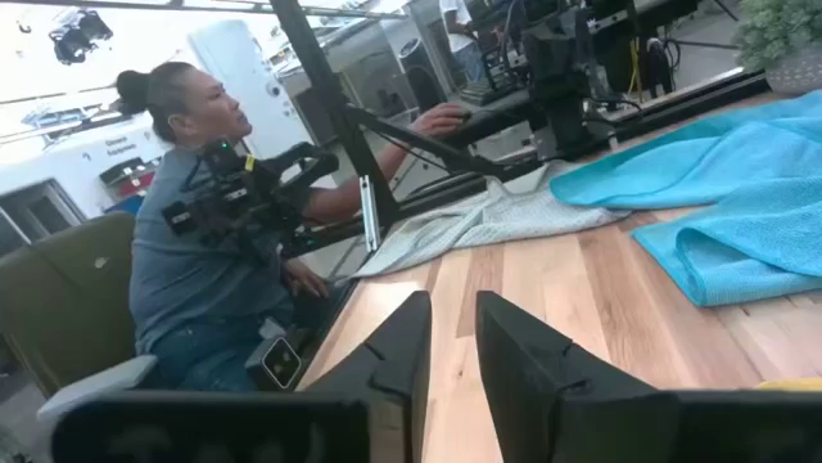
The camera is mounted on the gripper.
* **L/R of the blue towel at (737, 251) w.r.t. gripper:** right
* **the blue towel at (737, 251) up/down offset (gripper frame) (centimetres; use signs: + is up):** -7.0
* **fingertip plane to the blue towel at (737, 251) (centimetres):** 20.1
